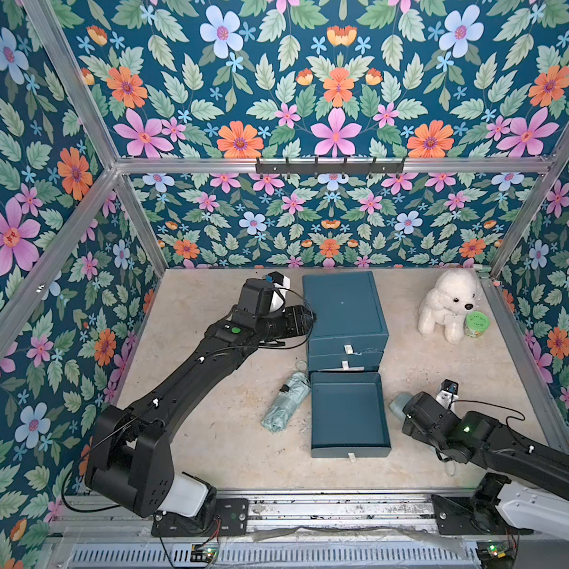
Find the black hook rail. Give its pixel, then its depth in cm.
(345, 169), 93.6 cm
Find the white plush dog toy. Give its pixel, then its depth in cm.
(456, 294), 92.3 cm
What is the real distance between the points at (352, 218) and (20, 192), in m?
0.819
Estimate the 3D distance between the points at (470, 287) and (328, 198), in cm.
47.9
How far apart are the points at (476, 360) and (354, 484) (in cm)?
49.5
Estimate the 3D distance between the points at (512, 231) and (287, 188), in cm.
73.4
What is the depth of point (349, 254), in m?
1.217
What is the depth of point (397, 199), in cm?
106.4
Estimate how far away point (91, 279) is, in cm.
89.3
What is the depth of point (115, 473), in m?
0.436
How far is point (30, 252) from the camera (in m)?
0.704
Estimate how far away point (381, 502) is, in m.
0.781
